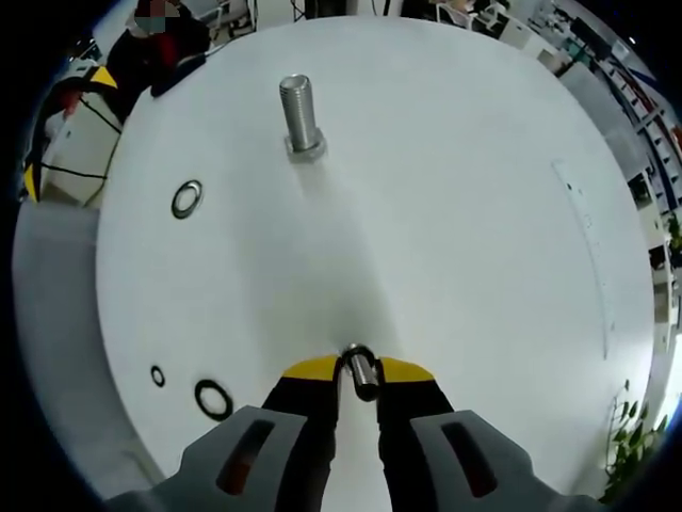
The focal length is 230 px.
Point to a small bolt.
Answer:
[360, 371]

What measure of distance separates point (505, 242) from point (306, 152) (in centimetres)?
17.4

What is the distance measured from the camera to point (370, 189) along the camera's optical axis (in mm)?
158

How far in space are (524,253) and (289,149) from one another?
219 mm

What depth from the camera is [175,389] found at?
119 millimetres

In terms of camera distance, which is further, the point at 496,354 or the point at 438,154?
the point at 438,154

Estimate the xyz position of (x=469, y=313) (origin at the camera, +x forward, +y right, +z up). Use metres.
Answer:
(0.143, 0.086, -0.037)

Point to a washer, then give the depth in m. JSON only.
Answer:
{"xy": [185, 198], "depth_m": 0.151}

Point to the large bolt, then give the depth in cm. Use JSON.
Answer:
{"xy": [301, 113], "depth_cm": 11.7}

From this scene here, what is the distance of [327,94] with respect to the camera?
18.0cm

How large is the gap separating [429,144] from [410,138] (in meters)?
0.018

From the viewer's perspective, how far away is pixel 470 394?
130 millimetres

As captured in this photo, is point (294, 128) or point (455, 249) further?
point (455, 249)

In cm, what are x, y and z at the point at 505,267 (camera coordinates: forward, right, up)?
(15.1, 12.6, -0.5)

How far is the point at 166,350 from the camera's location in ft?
0.412

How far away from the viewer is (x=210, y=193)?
15.3 cm

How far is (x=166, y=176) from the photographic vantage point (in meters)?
0.156

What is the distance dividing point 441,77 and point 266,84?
0.706 feet

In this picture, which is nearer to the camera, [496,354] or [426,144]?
[496,354]

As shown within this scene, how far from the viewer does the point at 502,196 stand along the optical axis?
0.540 ft
